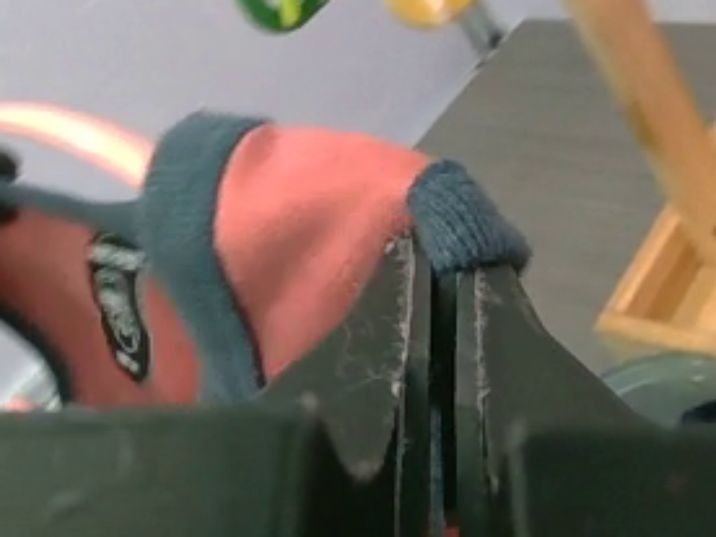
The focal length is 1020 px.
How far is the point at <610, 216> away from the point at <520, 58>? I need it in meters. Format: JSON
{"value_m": 0.293}
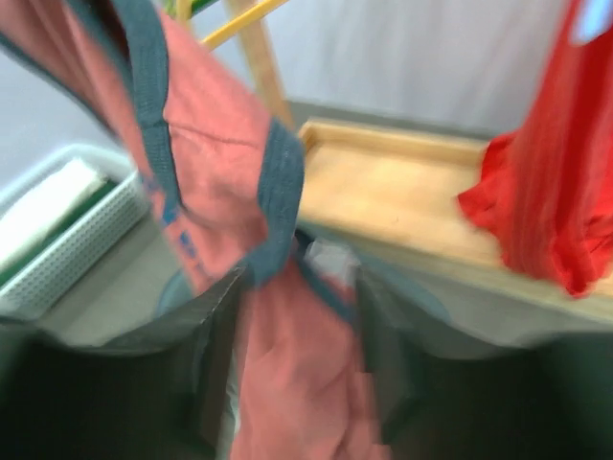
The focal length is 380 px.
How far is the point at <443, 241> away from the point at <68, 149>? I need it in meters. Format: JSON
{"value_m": 0.765}
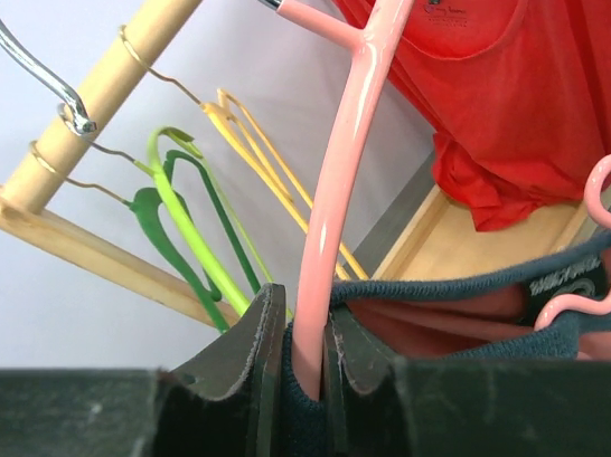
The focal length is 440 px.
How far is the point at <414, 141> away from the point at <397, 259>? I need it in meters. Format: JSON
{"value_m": 0.239}
